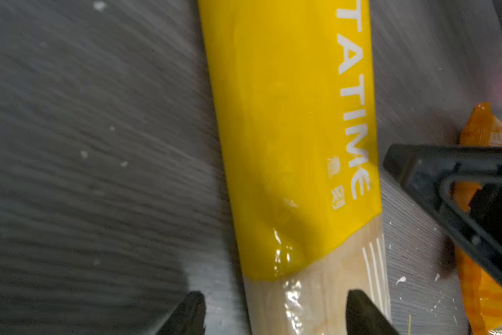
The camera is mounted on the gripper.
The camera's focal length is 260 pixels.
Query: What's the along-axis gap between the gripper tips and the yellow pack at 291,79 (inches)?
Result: 1.4in.
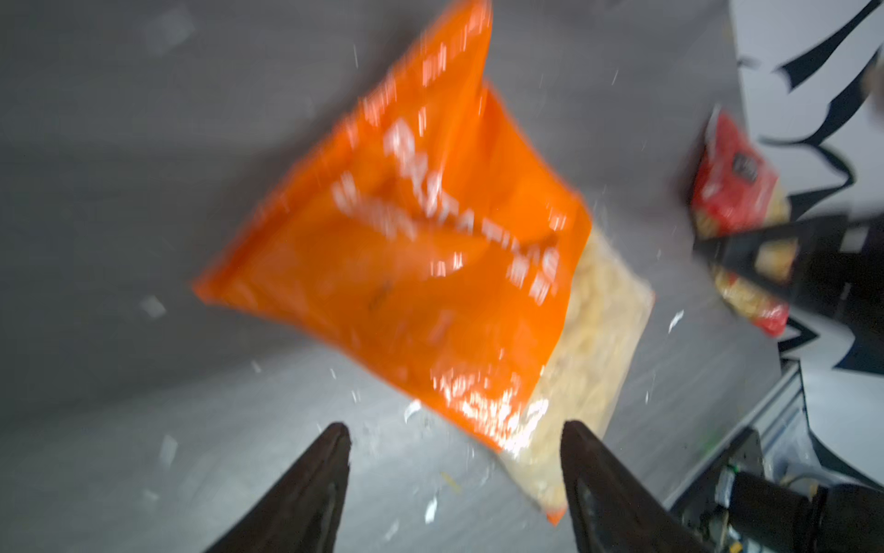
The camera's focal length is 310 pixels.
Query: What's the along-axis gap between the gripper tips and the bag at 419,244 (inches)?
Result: 3.2in.
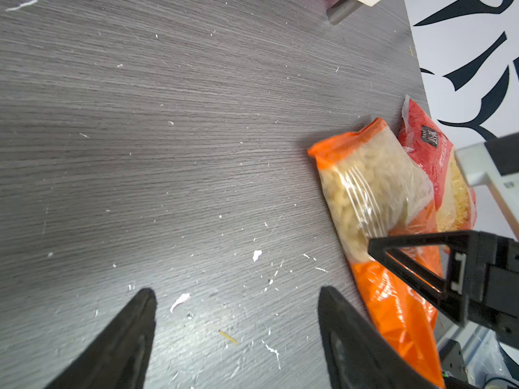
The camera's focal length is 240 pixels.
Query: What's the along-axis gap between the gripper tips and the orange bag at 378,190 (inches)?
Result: 6.3in.
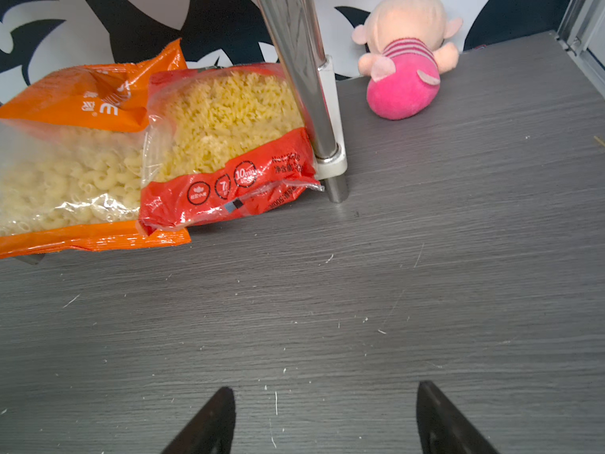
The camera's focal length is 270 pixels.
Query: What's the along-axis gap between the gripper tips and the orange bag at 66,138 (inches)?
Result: 9.1in.
